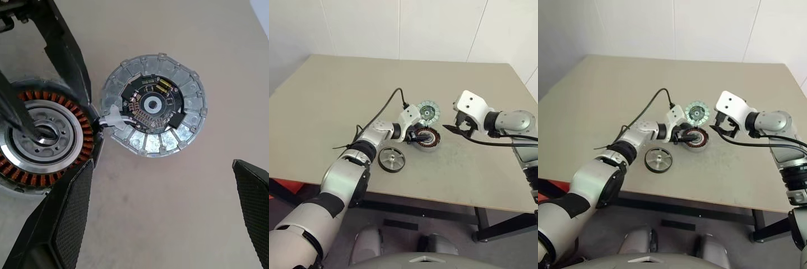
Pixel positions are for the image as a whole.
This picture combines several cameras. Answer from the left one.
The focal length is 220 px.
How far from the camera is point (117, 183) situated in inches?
8.03

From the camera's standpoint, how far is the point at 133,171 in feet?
0.708

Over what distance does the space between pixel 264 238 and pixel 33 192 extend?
0.136 meters

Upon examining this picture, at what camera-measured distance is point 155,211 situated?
21.2cm

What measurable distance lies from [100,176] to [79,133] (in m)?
0.046

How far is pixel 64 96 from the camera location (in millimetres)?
185

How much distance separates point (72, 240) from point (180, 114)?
5.28 inches

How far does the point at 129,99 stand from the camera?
0.188 m

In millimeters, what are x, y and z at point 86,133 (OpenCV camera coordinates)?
(-39, -2, 181)

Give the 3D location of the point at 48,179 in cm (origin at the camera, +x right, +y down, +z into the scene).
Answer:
(-6.1, 3.2, 15.8)

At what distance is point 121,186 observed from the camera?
0.671ft

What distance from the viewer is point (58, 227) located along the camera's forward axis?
0.066 metres

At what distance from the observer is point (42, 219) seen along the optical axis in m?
0.068

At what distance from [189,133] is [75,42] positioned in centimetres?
11.1

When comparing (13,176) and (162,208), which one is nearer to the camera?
(13,176)

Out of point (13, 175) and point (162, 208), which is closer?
point (13, 175)
